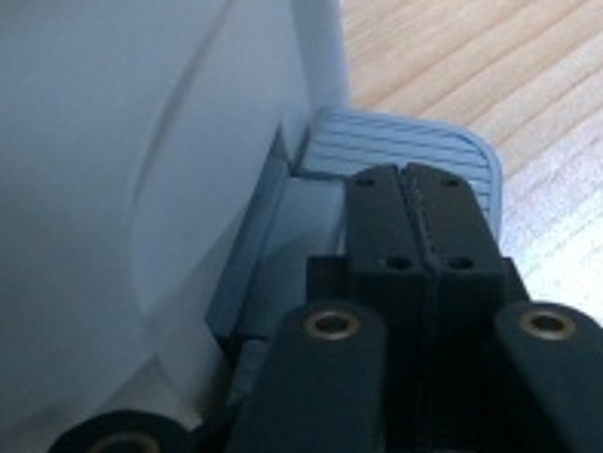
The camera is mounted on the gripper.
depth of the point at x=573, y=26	0.17 metres
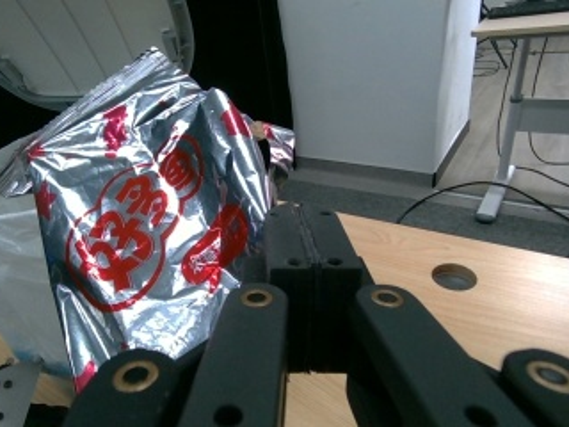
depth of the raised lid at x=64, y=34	0.31 metres
